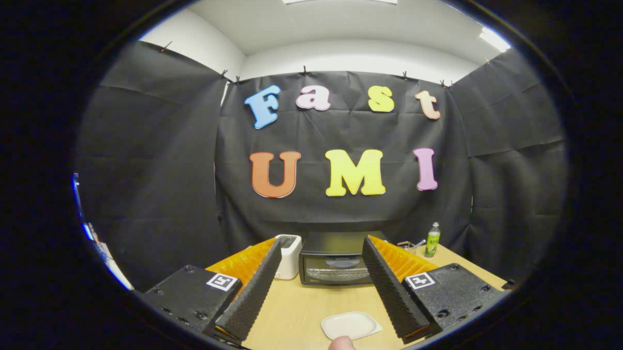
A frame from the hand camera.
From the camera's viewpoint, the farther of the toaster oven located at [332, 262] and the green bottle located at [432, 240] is the green bottle.
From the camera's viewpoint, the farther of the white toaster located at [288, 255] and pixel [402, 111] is pixel [402, 111].
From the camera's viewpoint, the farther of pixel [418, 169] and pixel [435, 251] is pixel [418, 169].
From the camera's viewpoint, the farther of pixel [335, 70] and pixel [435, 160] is pixel [335, 70].
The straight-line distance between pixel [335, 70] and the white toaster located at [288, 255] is 143.0cm.
